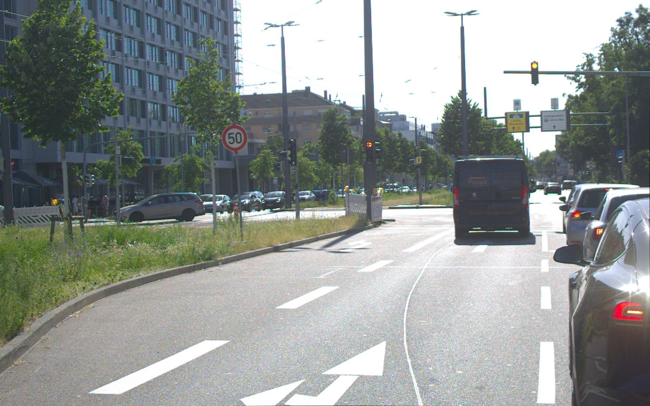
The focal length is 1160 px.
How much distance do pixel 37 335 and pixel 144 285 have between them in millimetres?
6178

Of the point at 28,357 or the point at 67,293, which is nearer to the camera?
the point at 28,357

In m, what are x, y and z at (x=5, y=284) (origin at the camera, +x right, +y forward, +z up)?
(-3.72, 13.60, -0.99)

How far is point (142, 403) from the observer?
26.8 feet

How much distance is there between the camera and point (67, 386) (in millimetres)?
8964

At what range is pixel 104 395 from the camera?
8439 millimetres

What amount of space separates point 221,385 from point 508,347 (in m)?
3.14

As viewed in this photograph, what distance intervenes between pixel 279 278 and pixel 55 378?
31.5 ft

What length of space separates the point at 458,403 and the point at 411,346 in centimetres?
271

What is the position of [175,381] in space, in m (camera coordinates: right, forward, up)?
(-1.15, 9.10, -1.42)

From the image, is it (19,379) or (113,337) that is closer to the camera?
(19,379)

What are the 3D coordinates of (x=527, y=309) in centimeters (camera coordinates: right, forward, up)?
(247, 1402, -133)

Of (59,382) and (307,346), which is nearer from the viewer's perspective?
(59,382)

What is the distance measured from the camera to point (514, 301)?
15.1 metres

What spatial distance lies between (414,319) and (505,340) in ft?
6.50

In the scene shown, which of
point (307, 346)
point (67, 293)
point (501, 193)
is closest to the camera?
point (307, 346)

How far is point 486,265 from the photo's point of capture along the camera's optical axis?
2104cm

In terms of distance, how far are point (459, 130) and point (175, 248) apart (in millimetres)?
58252

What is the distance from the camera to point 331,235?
31496 millimetres

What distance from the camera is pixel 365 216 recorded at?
4096 cm

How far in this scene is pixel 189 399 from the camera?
27.4 feet

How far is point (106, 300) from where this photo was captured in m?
15.2

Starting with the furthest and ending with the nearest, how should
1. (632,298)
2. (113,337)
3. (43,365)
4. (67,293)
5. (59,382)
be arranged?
(67,293), (113,337), (43,365), (59,382), (632,298)
